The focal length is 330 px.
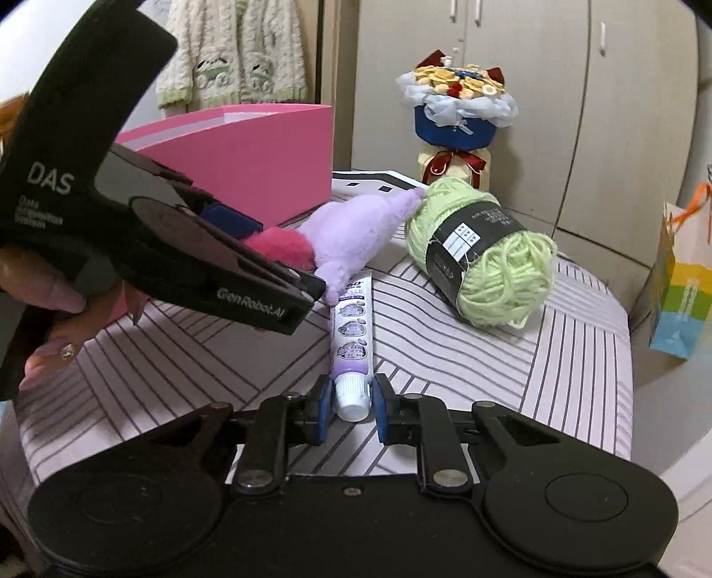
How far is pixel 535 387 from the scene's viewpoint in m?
0.177

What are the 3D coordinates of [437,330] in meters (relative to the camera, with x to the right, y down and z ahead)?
(0.056, 0.015, 0.213)

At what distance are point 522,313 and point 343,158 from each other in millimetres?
1113

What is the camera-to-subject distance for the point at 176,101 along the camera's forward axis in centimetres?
78.5

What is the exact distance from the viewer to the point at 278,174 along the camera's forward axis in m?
0.282

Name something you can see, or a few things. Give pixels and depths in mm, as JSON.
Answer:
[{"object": "toothpaste tube", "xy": [354, 329], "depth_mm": 183}]

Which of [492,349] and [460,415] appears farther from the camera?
[492,349]

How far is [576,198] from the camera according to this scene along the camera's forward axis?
2.396 ft

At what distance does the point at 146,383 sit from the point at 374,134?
1.032 meters

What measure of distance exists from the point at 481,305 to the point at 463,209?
2.58 inches

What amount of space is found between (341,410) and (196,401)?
0.256ft

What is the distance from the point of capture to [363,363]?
0.509ft

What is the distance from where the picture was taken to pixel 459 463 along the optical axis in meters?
0.061

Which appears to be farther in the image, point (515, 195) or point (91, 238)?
point (515, 195)

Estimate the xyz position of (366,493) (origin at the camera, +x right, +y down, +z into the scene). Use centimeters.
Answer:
(0.3, 3.4, 5.4)

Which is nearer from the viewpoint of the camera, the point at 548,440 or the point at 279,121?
the point at 548,440

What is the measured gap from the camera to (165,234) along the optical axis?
0.293 ft

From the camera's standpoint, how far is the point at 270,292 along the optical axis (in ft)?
0.408
